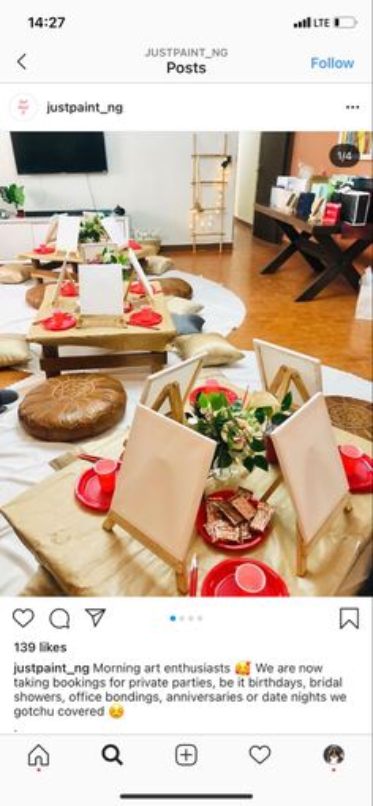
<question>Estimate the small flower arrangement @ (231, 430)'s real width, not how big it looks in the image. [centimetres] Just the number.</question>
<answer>29.1</answer>
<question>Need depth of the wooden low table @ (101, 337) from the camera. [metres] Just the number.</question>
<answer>2.904</answer>
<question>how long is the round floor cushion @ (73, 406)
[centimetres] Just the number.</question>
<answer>53.3</answer>
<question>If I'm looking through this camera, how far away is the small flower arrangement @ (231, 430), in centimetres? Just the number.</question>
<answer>150.8</answer>
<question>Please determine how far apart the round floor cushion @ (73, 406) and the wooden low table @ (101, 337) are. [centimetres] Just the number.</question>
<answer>51.4</answer>
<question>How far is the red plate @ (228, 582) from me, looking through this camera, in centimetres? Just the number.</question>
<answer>132.1</answer>
